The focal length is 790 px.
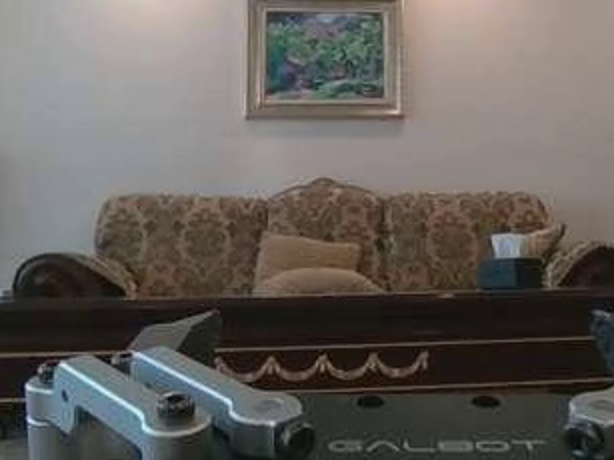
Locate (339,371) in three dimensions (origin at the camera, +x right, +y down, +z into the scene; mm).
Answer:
(74, 298, 1717)

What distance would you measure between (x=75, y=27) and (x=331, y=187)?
1550mm

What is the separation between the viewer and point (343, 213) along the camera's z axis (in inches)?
143.71

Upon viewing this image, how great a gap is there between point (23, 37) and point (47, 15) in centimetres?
16.2

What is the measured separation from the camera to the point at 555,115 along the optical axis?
3.965m

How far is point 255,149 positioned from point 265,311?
7.639ft

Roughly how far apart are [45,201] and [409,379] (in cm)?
268.8

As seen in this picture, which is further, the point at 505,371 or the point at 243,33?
the point at 243,33

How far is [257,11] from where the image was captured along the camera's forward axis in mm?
3995

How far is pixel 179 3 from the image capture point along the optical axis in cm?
401.5

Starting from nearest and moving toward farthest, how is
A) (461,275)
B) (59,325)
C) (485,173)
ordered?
(59,325), (461,275), (485,173)

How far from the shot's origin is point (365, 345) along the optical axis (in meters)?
1.718

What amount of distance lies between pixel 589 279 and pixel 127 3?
2646 millimetres

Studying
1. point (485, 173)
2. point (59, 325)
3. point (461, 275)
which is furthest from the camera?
point (485, 173)

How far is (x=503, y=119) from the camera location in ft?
13.006

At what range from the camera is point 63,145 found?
3944 mm

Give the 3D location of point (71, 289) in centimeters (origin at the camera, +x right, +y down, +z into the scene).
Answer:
(-84.5, 20.7, 296.0)

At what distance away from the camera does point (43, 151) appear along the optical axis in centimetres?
394.0

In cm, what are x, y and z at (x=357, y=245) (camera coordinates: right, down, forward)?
(23.6, 6.5, 358.8)

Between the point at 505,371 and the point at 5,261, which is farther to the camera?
the point at 5,261

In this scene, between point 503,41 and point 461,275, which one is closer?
point 461,275

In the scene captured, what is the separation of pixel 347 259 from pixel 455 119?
3.310 feet

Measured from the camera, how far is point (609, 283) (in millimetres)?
2848
